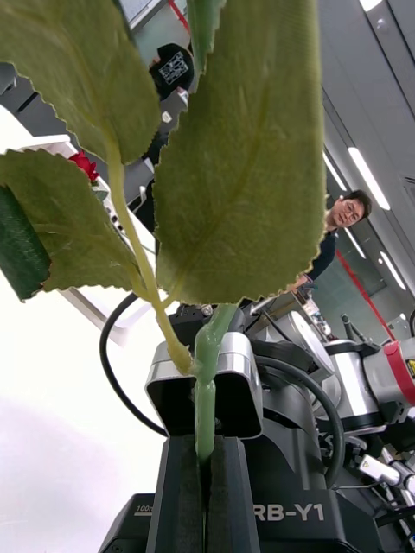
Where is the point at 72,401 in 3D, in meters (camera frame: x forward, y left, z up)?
(0.478, 0.189, -0.177)

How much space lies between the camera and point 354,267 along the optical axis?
5.120 metres

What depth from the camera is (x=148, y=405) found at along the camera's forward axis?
2.016ft

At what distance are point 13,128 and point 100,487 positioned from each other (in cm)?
82.8

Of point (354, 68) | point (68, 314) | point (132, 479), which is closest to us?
point (132, 479)

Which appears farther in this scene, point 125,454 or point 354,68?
point 354,68

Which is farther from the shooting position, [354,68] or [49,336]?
[354,68]

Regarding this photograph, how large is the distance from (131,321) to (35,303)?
0.582ft

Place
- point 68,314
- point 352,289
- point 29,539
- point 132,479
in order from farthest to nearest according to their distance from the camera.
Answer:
point 352,289
point 68,314
point 132,479
point 29,539

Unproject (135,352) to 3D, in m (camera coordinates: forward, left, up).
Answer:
(0.687, 0.142, -0.153)

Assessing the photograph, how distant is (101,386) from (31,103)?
3389 millimetres

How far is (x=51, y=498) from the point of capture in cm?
37.3

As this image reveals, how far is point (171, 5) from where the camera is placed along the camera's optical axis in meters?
4.904

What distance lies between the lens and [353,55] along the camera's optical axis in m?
3.798

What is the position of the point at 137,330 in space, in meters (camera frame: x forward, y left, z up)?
(0.749, 0.149, -0.119)

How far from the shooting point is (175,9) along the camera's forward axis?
193.89 inches

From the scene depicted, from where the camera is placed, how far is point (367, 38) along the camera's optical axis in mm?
3511

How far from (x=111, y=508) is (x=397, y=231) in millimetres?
5492

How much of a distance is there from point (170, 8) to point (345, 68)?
2.774 meters

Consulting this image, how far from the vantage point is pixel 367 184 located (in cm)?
505.1

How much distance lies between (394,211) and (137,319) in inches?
205.47

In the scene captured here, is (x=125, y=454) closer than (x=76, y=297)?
Yes

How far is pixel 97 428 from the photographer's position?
487mm
